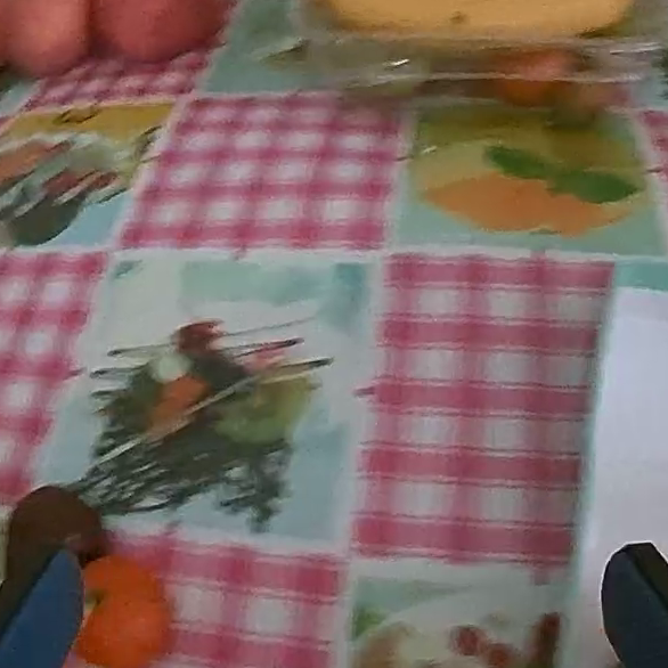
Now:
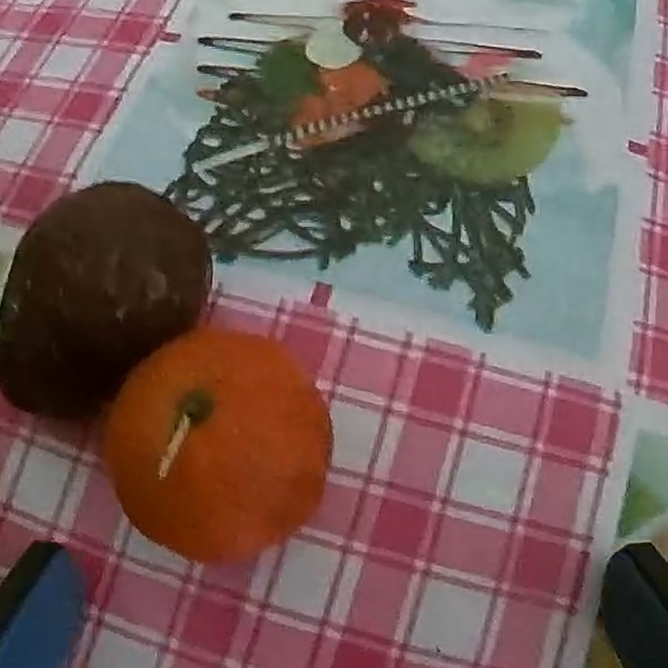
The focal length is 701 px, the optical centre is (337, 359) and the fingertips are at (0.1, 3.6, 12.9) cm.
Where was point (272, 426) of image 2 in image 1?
[140, 605]
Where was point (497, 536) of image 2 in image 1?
[275, 647]
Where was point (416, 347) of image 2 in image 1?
[225, 549]
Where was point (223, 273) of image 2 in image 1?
[120, 523]
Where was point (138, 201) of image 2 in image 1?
[64, 496]
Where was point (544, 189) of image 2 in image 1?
[300, 436]
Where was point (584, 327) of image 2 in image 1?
[323, 521]
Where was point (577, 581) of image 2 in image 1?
out of view
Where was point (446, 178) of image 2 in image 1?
[240, 442]
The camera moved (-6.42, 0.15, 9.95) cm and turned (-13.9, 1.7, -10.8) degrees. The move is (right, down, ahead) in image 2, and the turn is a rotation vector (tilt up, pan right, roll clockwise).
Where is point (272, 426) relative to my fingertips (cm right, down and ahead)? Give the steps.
Match in image 1: (140, 605)
Lens distortion: too large to triangulate
Depth by eye: about 9.8 cm
Right of the camera = (x - centre x) * depth / focal length = (272 - 337) * 9.8 / 701 = -0.9 cm
Down from the camera = (y - centre y) * depth / focal length = (426 - 359) * 9.8 / 701 = 0.9 cm
From the fingertips = (right, down, depth) - fingertips = (-0.9, 0.9, 9.8) - (0.1, 3.6, 12.9) = (-1.0, -2.7, -3.1) cm
Would closing now pinch that exact spot? no
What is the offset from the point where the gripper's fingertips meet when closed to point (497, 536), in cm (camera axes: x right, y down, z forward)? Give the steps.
Match in image 1: (275, 647)
Lens distortion: large, but it has little effect on this depth
Corrected for the turn = (275, 647) rotated by (13.9, -1.7, 10.8) degrees = (224, 447)
Disparity in x = 224 - 497 = -273 px
Pixels from centre = 224 - 337 = -113 px
Depth = (focal length * move right - pixels from centre * move ahead) / disparity = (701 * (-6.42) - (-113) * 9.95) / (-273) = (-4500.42 - (-1124.35)) / (-273) = -3376.07 / (-273) = 12.4 cm
Right of the camera: about 2.9 cm
Down from the camera: about 3.3 cm
From the fingertips = (right, down, depth) - fingertips = (2.9, 3.3, 12.4) - (0.1, 3.6, 12.9) = (2.8, -0.3, -0.5) cm
Would closing now pinch that exact spot? maybe
